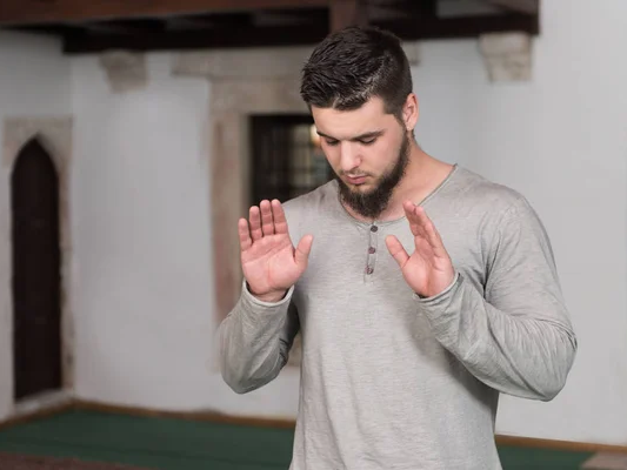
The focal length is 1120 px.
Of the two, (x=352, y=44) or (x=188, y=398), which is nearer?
(x=352, y=44)

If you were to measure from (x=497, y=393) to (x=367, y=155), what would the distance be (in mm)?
531

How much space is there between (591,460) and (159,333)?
3524 millimetres

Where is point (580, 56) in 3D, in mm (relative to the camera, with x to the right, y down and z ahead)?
(1732, -1156, 7243)

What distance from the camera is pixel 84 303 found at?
30.3 ft

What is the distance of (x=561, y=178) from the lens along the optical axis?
7.37 m

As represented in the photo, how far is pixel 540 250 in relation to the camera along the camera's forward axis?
2.04 m

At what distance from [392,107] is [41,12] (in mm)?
5407

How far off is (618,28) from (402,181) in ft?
17.7

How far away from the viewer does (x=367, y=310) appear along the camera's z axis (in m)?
2.11

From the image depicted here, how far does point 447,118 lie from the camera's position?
7708mm

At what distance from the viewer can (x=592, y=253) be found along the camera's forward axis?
7.30m

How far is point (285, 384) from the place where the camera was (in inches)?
327

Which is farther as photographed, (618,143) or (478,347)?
(618,143)

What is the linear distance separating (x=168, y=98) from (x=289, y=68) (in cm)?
106

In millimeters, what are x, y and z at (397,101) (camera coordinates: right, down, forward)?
(157, -250, 2094)

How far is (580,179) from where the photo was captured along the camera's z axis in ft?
24.0

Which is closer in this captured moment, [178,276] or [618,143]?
[618,143]

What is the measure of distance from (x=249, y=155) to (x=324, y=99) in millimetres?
6617

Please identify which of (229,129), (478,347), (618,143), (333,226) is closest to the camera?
(478,347)

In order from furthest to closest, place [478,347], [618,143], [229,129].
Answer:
1. [229,129]
2. [618,143]
3. [478,347]

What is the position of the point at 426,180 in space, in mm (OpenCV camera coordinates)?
(221, -107, 2184)

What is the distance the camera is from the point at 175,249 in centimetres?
875
